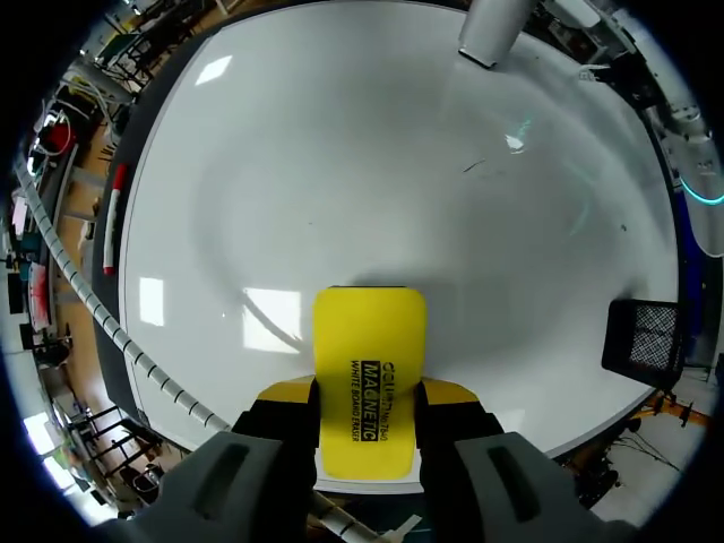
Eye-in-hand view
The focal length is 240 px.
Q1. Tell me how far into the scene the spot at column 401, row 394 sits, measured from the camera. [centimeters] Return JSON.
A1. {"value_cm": 9.3}

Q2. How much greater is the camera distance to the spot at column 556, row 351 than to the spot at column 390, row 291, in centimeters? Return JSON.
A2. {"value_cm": 4.8}

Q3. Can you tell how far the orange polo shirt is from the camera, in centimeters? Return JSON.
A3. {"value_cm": null}

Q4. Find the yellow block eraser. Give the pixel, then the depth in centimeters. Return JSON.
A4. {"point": [370, 362], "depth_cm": 9.3}

